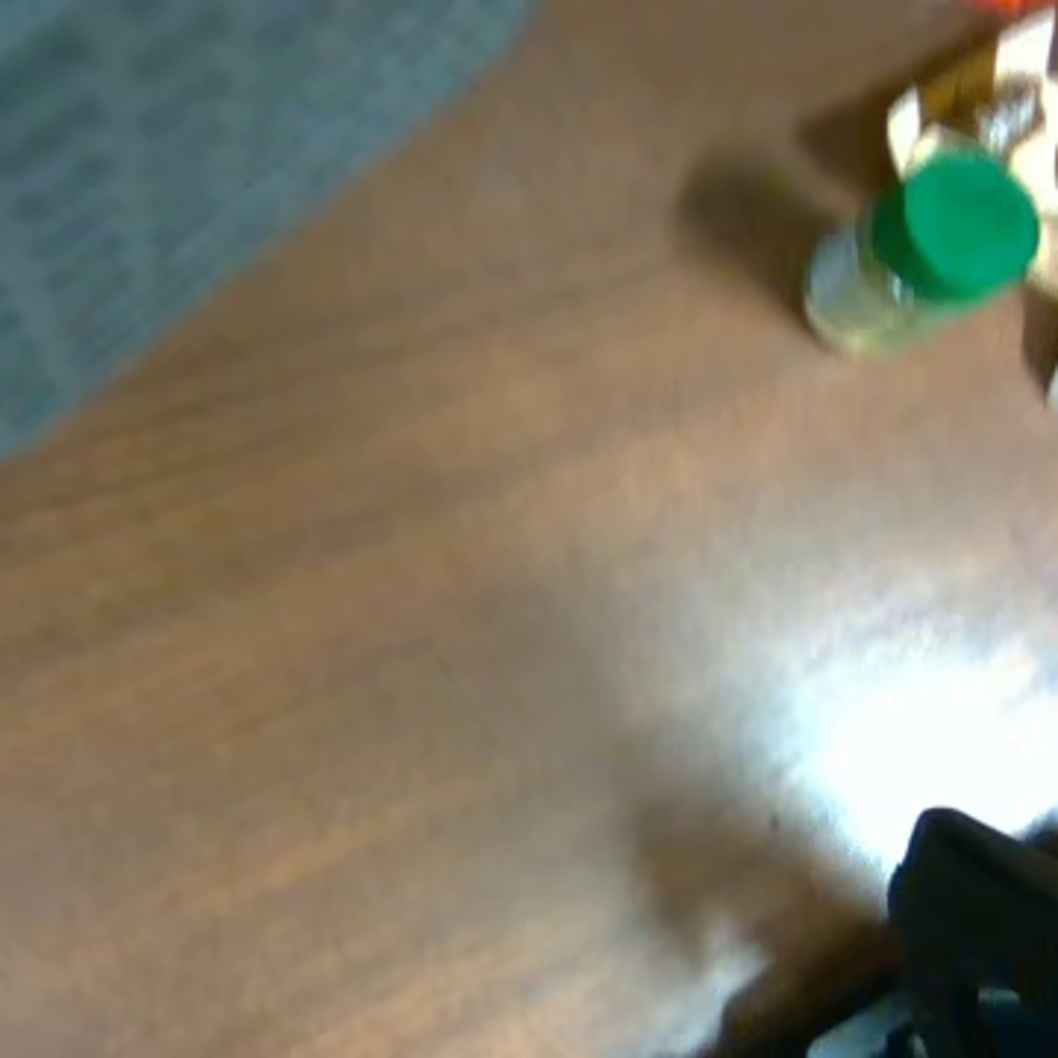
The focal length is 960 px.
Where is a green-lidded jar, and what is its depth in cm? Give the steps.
Pixel: (938, 248)
Endpoints: (884, 198), (952, 314)
Apparent size = sqrt((952 - 884)^2 + (314 - 198)^2) = 134 px
Physical size ≈ 5.8 cm
Distance from the camera = focal length * physical size / apparent size = 960 * 5.8 / 134 = 41.6 cm
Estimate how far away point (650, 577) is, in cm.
43.6
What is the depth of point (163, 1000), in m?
0.37
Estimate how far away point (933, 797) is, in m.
0.44
